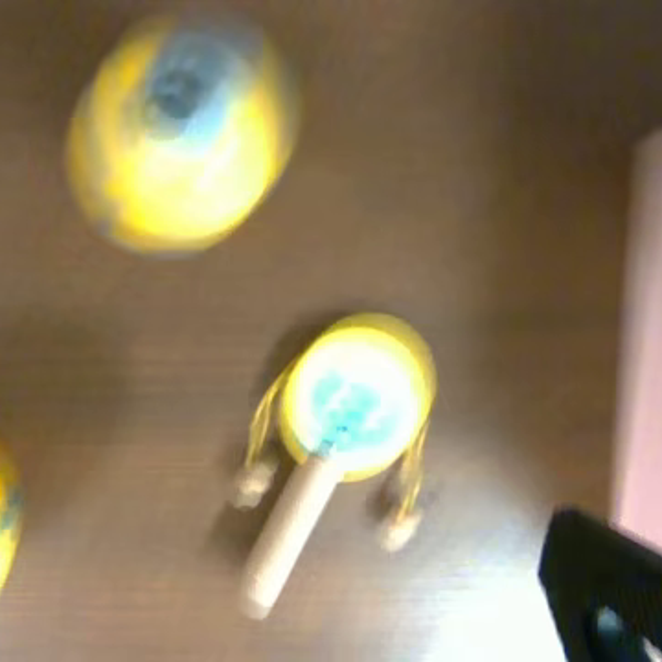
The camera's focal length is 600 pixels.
Q1. Distance the end effector must still advance to draw even with the ball at pixel <182, 120> (mm)? Roughly is fine. Number only.
A1. 85

Q2. Report the horizontal and vertical correction that brings the gripper in line with the ball at pixel <182, 120>. In mm, please. Roughly is fine.
A2. 19 to the left / 54 up

